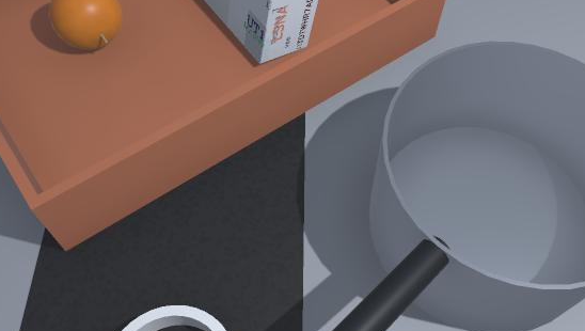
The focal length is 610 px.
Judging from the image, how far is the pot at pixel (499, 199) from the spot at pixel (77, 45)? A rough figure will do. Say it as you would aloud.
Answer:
Forty centimetres
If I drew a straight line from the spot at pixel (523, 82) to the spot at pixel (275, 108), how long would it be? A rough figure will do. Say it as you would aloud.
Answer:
Twenty-one centimetres
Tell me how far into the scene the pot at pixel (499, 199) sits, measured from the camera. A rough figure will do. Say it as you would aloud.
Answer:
Fifty-two centimetres
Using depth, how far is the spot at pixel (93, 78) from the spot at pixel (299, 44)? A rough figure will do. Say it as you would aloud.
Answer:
Twenty centimetres
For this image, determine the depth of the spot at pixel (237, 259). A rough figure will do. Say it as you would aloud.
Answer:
Fifty centimetres
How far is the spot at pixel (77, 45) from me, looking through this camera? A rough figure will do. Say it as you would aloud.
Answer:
Fifty-seven centimetres
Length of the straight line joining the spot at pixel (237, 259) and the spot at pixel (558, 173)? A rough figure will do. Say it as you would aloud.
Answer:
Twenty-nine centimetres
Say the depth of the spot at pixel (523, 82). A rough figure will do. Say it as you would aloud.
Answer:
Forty-nine centimetres
